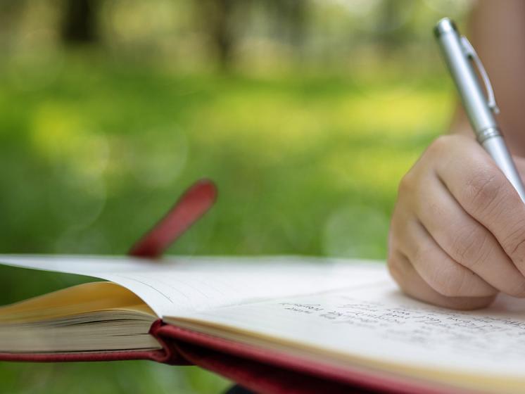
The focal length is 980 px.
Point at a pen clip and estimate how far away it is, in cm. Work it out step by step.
Position in the image: (481, 72)
Edge pixels: (463, 36), (497, 112)
Apparent size = √((497 − 463)² + (112 − 36)²) = 83 px
True size ≈ 3.4 cm
Depth = focal length × true size ÷ apparent size = 980 × 3.4 ÷ 83 = 40.1 cm
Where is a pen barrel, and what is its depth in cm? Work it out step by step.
Position in the image: (464, 77)
Edge pixels: (440, 20), (485, 129)
Apparent size = √((485 − 440)² + (129 − 20)²) = 118 px
True size ≈ 4.7 cm
Depth = focal length × true size ÷ apparent size = 980 × 4.7 ÷ 118 = 39.0 cm
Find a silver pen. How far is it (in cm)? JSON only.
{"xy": [487, 122], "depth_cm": 37.8}
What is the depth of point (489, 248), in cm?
33.7
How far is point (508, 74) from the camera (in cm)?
50.0
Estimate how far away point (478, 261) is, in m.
0.339
